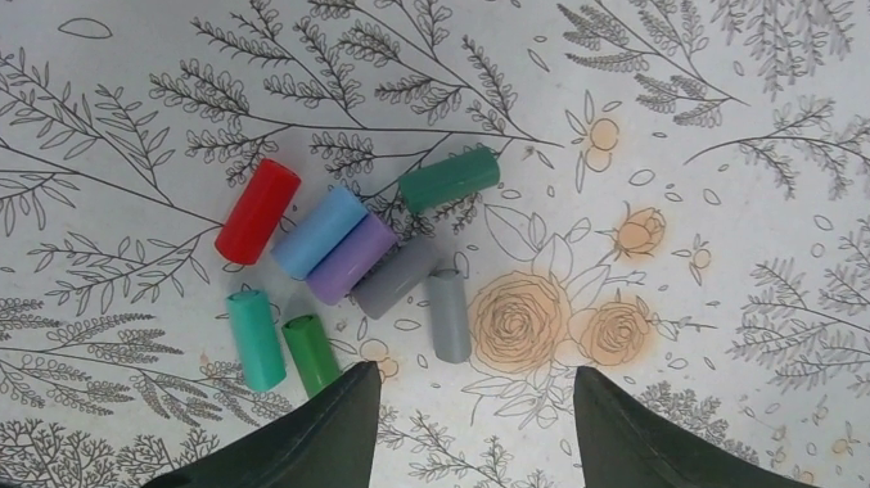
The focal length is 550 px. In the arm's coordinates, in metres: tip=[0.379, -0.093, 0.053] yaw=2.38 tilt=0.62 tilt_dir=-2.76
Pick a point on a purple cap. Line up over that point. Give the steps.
Purple cap: at (370, 240)
Going straight down, the gripper lands at: (447, 326)
Error right in the picture ≈ -0.023 m
Error up in the picture ≈ 0.032 m
Picture right, in the arm's axes = (cos(yaw), sin(yaw)) = (cos(2.38), sin(2.38)) = (-0.724, 0.690)
Picture up, in the arm's axes = (-sin(yaw), cos(yaw)) = (-0.690, -0.724)
Move = error right · picture right + error up · picture up = -0.023 · (-0.724, 0.690) + 0.032 · (-0.690, -0.724) = (-0.005, -0.039) m
New position = tip + move = (0.379, -0.093) + (-0.005, -0.039) = (0.374, -0.132) m
Distance to move = √((-0.005)² + (-0.039)²) = 0.039 m
Lined up to begin with (within 0.02 m)? 0.039 ≥ 0.02, so no
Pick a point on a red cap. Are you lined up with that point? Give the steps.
Red cap: at (242, 240)
Going straight down, the gripper lands at: (447, 326)
Error right in the picture ≈ -0.059 m
Error up in the picture ≈ 0.033 m
Picture right, in the arm's axes = (cos(yaw), sin(yaw)) = (cos(2.38), sin(2.38)) = (-0.724, 0.690)
Picture up, in the arm's axes = (-sin(yaw), cos(yaw)) = (-0.690, -0.724)
Move = error right · picture right + error up · picture up = -0.059 · (-0.724, 0.690) + 0.033 · (-0.690, -0.724) = (0.020, -0.065) m
New position = tip + move = (0.379, -0.093) + (0.020, -0.065) = (0.399, -0.158) m
Distance to move = √(0.020² + (-0.065)²) = 0.068 m
Lined up (within 0.02 m)? 0.068 ≥ 0.02, so no
